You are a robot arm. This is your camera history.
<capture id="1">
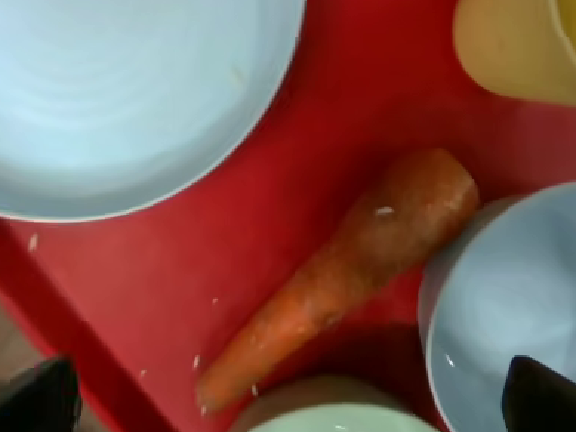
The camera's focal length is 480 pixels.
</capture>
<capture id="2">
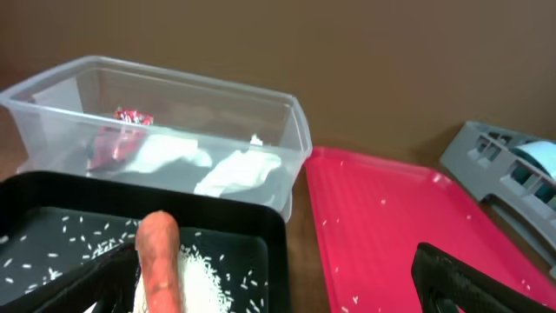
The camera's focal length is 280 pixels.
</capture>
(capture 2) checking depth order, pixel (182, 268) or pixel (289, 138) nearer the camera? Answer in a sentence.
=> Depth-wise, of pixel (182, 268) and pixel (289, 138), the nearer is pixel (182, 268).
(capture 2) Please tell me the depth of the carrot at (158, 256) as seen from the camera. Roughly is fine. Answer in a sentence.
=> Seen from the camera, the carrot at (158, 256) lies at a depth of 236 millimetres.
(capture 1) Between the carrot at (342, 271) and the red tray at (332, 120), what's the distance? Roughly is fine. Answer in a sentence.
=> The carrot at (342, 271) and the red tray at (332, 120) are 65 millimetres apart.
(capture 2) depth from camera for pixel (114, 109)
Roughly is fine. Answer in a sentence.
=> Pixel (114, 109) has a depth from the camera of 446 millimetres.
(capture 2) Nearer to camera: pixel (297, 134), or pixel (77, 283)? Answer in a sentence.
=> In the comparison between pixel (297, 134) and pixel (77, 283), the closer to the camera is pixel (77, 283).
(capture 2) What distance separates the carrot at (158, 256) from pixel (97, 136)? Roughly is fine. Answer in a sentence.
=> The distance of the carrot at (158, 256) from pixel (97, 136) is about 136 millimetres.
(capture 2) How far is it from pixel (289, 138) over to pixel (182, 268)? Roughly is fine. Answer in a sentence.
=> Pixel (182, 268) lies at a distance from pixel (289, 138) of about 250 millimetres.
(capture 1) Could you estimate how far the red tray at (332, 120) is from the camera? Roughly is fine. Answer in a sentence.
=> Seen from the camera, the red tray at (332, 120) lies at a depth of 201 millimetres.
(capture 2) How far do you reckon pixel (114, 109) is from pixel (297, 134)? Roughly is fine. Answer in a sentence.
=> Measured point to point, pixel (114, 109) and pixel (297, 134) are 298 millimetres apart.
